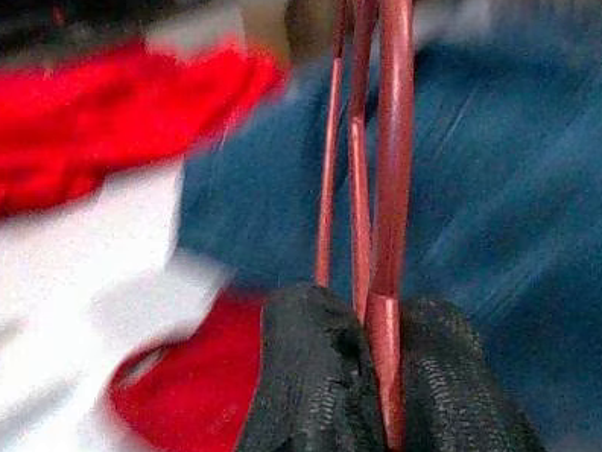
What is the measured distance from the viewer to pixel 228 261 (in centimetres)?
33.4

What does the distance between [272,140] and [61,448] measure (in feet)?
0.612

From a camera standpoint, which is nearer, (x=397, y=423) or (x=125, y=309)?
(x=397, y=423)

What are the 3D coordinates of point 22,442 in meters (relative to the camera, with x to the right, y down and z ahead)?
(-0.136, 0.106, 0.302)

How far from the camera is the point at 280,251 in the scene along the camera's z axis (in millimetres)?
326

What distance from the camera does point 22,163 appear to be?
55.0 centimetres

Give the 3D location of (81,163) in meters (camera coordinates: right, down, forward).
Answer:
(-0.198, -0.056, 0.572)

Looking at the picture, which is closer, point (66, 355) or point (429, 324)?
point (429, 324)

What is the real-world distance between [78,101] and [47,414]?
1.323 ft

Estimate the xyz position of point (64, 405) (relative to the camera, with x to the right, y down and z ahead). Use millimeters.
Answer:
(-123, 94, 324)

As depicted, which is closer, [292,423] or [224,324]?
[292,423]

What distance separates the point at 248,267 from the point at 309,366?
263 millimetres

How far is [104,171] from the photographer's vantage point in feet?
1.930

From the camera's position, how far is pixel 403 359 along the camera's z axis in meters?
0.073

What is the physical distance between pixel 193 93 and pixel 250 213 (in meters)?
0.407

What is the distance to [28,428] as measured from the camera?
311 millimetres

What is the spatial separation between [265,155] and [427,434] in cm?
28.6

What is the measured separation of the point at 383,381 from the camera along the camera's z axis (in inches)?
2.83

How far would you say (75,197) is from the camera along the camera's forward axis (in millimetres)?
551

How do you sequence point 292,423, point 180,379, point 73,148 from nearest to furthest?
point 292,423 < point 180,379 < point 73,148

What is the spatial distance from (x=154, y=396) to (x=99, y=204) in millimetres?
298

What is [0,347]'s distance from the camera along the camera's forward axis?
37.9cm

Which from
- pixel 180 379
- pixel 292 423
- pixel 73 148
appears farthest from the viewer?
pixel 73 148
